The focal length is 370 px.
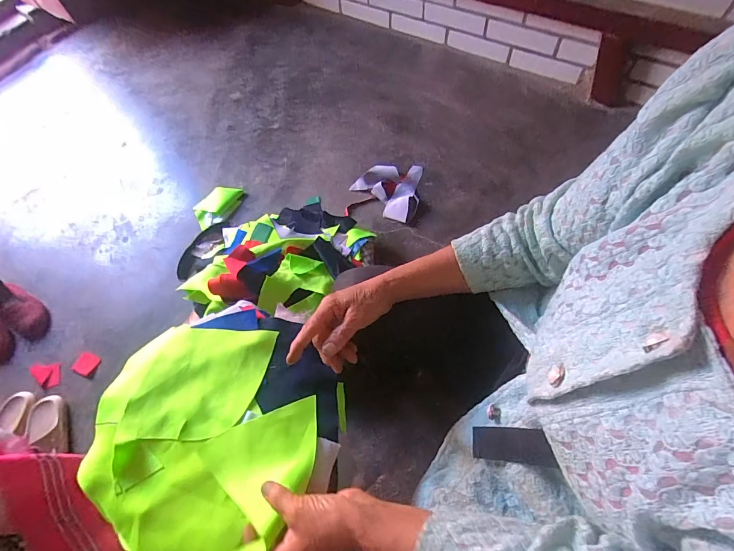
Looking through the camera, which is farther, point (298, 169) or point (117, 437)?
point (298, 169)

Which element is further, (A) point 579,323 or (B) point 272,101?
(B) point 272,101

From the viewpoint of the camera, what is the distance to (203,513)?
0.416 meters

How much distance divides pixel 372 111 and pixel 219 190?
2.088ft

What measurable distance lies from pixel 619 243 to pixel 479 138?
1114mm

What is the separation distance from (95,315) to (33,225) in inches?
18.61

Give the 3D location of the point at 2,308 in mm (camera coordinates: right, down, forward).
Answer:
(-1044, 96, 1069)

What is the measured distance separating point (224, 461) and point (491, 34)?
5.009 ft

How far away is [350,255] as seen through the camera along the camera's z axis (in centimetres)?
98.0

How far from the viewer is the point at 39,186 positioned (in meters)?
1.312

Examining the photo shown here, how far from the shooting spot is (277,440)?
44.8cm

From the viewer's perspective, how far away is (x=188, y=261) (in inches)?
44.41

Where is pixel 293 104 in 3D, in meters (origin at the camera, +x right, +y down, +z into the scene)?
(-0.296, -0.692, 1.510)

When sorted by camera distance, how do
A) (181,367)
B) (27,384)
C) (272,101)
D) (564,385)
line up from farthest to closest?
(272,101), (27,384), (181,367), (564,385)

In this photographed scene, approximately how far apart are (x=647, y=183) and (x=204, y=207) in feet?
3.983

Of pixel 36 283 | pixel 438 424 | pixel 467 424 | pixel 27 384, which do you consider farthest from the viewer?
pixel 36 283

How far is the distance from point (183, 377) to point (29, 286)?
101.1cm

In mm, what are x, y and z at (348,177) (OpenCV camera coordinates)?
(-64, -333, 1263)

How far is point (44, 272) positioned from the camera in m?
1.159

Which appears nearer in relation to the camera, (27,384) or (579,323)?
(579,323)

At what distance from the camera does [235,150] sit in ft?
4.538

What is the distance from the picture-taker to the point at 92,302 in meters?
1.112

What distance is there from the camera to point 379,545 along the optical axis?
32.6cm
